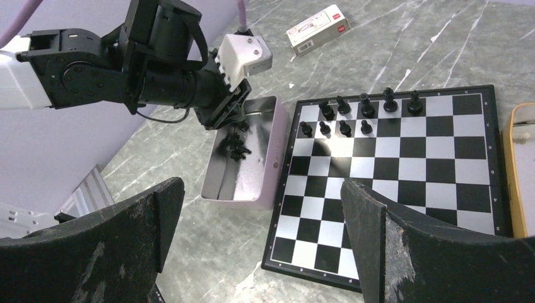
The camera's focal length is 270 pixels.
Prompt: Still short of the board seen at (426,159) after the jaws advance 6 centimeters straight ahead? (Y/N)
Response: Y.

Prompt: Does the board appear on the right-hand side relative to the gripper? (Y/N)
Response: Y.

